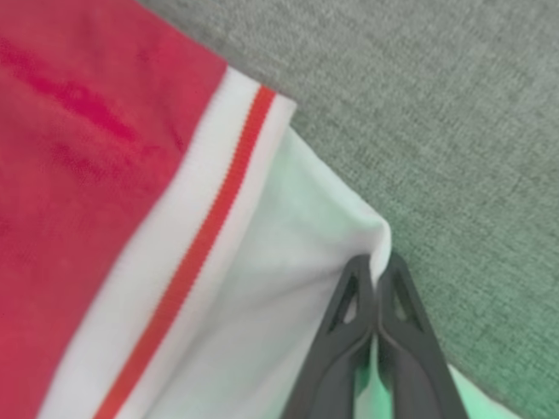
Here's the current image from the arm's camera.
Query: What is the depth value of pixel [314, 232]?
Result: about 9.2cm
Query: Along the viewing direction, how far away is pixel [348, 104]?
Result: about 9.6cm
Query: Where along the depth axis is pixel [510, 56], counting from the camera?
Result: about 9.1cm
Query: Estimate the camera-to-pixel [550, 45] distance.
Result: about 8.9cm
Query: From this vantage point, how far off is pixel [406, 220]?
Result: about 9.1cm
